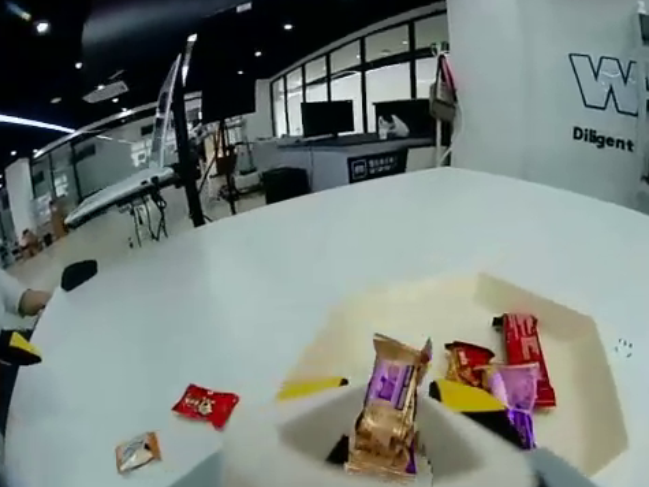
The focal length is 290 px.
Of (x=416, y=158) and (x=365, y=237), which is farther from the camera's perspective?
(x=416, y=158)

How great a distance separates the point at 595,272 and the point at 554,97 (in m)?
2.208

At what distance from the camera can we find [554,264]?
0.266m

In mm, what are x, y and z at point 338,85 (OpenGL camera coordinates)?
(112, 2549, -4157)

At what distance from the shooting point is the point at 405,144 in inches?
82.40

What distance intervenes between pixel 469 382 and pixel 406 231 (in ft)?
0.967

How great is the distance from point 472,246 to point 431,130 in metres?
2.227

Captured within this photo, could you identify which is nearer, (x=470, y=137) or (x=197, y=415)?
(x=197, y=415)

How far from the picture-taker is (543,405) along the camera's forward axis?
10.8 cm

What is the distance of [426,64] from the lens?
8.914 feet

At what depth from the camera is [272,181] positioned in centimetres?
242.0

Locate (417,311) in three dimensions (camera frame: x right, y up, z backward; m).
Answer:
(0.075, -0.056, -0.221)

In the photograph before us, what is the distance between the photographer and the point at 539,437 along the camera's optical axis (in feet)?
0.320

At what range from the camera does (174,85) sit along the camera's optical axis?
0.452 meters

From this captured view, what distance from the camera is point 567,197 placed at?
49.6 centimetres

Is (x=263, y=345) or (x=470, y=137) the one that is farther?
(x=470, y=137)

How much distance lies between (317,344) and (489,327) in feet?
0.435

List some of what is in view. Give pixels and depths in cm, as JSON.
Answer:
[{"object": "red candy", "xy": [526, 346], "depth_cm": 14.5}, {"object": "cream tray", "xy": [381, 316], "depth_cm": 21.7}]
